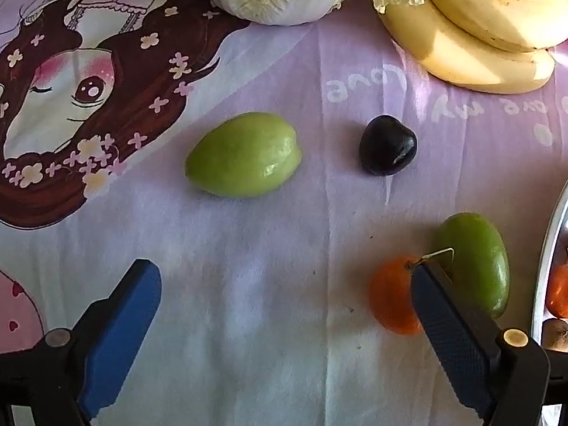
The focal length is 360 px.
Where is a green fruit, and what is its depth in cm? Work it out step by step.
Pixel: (250, 153)
Endpoints: (190, 180), (295, 136)
Span in pixels = √((295 − 190)² + (180 − 136)²) = 114 px
Real span ≈ 5.3 cm
Depth = focal length × real span ÷ span in pixels = 360 × 5.3 ÷ 114 = 16.7 cm
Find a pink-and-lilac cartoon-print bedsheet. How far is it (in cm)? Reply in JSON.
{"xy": [17, 139], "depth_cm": 18.1}
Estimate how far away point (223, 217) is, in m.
0.172
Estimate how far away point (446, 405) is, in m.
0.138
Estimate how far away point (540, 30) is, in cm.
17.6
